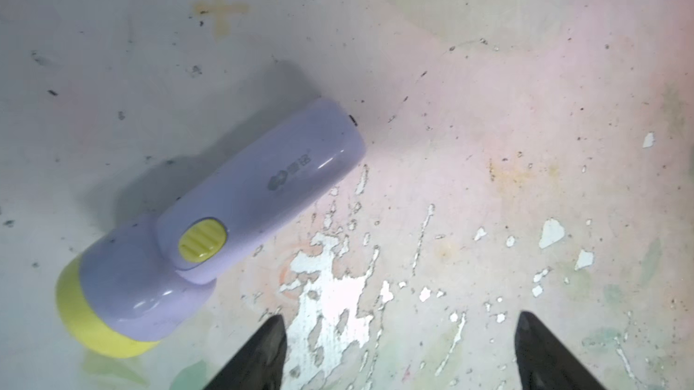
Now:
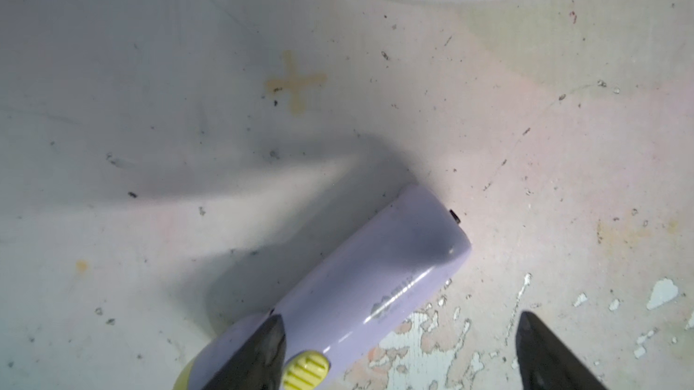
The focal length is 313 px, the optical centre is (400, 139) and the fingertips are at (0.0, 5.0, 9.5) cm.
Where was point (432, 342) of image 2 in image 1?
[343, 268]
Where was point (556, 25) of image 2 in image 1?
out of view
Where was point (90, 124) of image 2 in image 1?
[19, 21]
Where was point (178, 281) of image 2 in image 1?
[88, 185]
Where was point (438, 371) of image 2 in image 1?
[349, 299]
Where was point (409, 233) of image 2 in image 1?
[311, 128]
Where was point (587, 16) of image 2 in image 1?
out of view
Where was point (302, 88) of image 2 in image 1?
[226, 13]
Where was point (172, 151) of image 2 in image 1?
[98, 56]
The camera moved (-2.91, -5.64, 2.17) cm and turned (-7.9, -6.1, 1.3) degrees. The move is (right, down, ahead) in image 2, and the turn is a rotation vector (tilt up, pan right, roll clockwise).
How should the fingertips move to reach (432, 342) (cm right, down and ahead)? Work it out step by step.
In image 1: (343, 268)
Lens distortion: small
Without the rotation = (343, 268) rotated by (7.9, 6.1, -1.3) degrees = (381, 219)
Shift in y = 219 − 342 = -123 px
Pixels from centre = 219 − 139 = 80 px
Depth = (focal length × move down − pixels from centre × move ahead) ÷ shift = (313 × (-5.64) − 80 × 2.17) ÷ (-123) = (-1765.32 − 173.6) ÷ (-123) = -1938.92 ÷ (-123) = 15.8 cm
Right of the camera ≈ 1.6 cm
Down from the camera ≈ 9.6 cm
Offset = (right, down, depth) − fingertips = (1.6, 9.6, 15.8) − (0.0, 5.0, 9.5) = (1.6, 4.6, 6.3) cm
Between the fingers? no
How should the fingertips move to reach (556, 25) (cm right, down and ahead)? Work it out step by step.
In image 1: out of view, so can't triangulate
Depth ≈ 14.1 cm
Right of the camera ≈ 7.1 cm
Down from the camera ≈ -4.8 cm
Offset = (right, down, depth) − fingertips = (7.1, -4.8, 14.1) − (0.0, 5.0, 9.5) = (7.1, -9.8, 4.6) cm
Between the fingers? no
